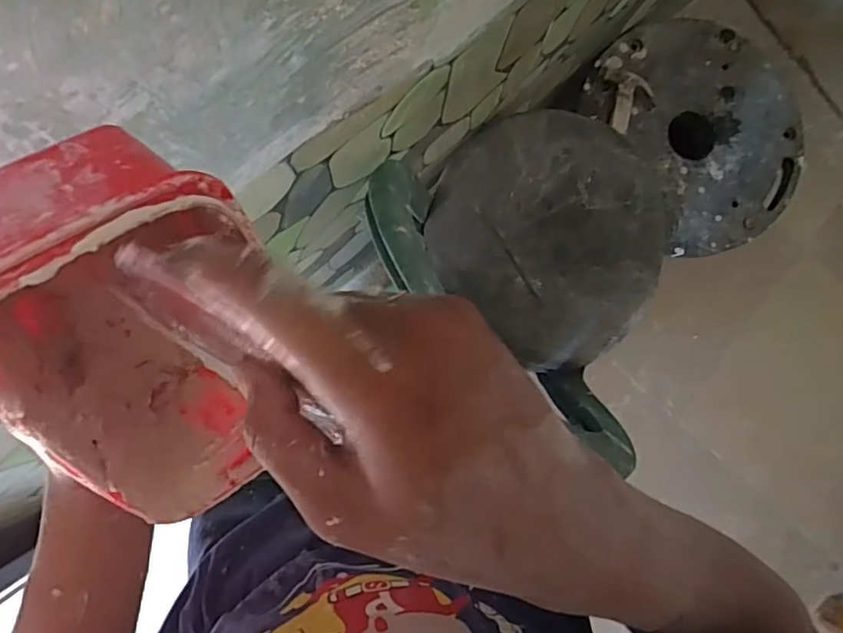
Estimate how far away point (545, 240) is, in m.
0.875
